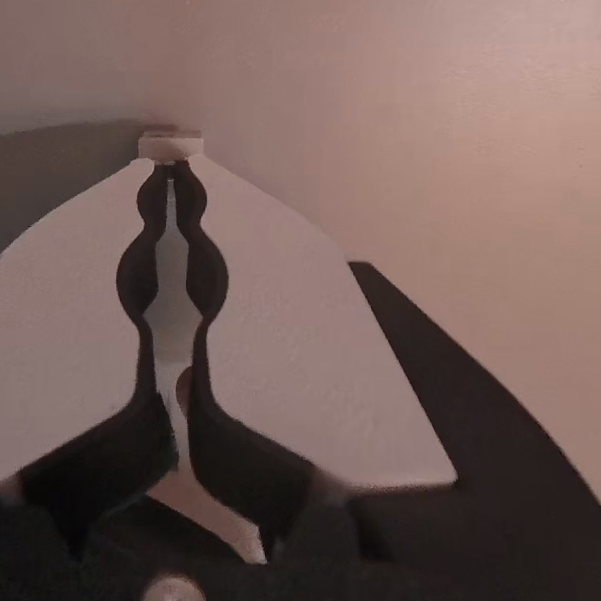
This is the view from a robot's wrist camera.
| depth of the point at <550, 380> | 0.201 m |
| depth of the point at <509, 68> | 0.152 m |
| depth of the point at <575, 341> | 0.195 m |
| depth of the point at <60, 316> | 0.081 m |
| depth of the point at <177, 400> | 0.191 m |
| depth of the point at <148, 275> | 0.100 m |
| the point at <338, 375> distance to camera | 0.081 m |
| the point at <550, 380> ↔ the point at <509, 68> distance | 0.096 m |
